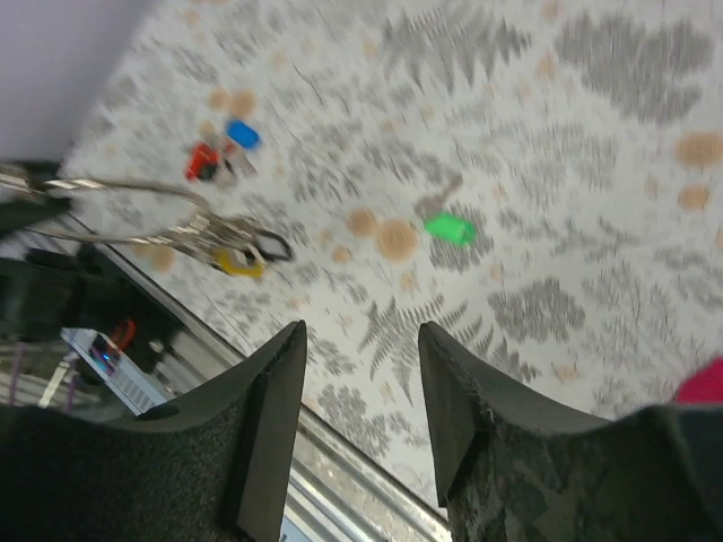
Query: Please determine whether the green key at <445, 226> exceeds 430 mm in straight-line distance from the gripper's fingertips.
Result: No.
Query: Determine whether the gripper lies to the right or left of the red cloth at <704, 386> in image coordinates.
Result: Left.
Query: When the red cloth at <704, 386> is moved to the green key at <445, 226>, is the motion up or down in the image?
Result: Up.
